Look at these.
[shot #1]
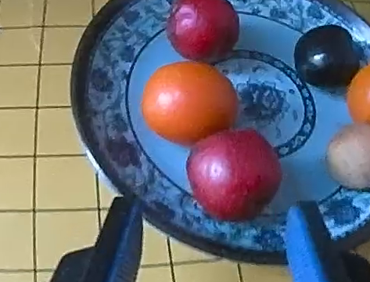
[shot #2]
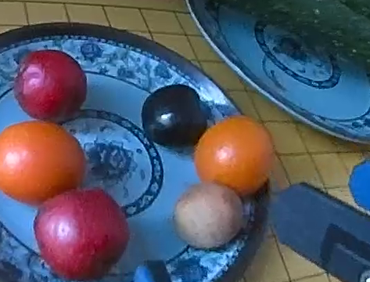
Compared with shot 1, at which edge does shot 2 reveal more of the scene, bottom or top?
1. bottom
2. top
2.
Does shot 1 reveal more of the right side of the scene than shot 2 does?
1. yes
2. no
2.
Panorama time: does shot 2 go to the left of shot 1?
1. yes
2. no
2.
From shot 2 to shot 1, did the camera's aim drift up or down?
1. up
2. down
2.
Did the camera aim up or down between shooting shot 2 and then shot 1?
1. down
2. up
1.
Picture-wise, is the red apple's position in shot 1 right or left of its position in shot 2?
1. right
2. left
1.
